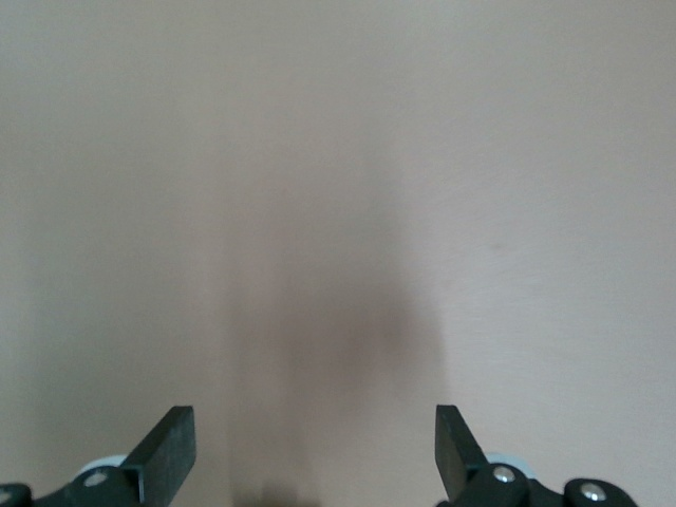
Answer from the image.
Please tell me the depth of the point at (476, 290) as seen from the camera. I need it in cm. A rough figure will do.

The point at (476, 290) sits about 23 cm away.

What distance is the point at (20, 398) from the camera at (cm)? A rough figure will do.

27 cm, roughly.

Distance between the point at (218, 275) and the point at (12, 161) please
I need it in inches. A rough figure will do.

My estimate is 7 in.

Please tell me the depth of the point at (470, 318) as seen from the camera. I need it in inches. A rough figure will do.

Estimated at 9 in.

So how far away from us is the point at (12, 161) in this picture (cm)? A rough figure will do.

Estimated at 28 cm.

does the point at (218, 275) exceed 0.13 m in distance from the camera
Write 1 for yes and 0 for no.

1

